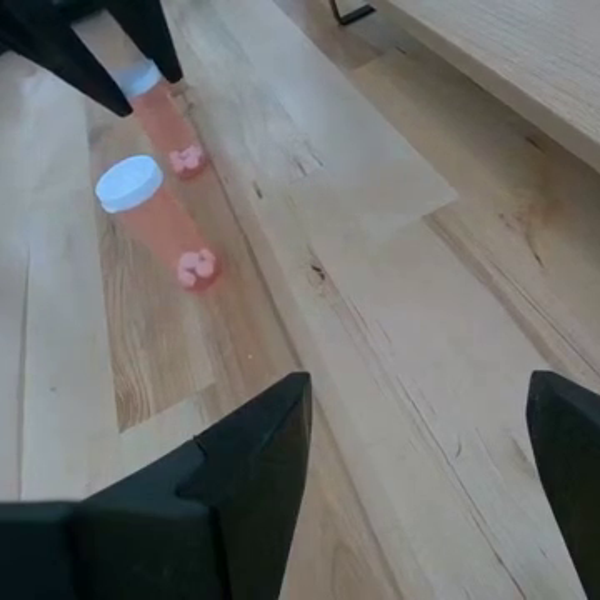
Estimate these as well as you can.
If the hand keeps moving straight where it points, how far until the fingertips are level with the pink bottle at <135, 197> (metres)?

0.121 metres.

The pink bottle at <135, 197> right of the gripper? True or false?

False.

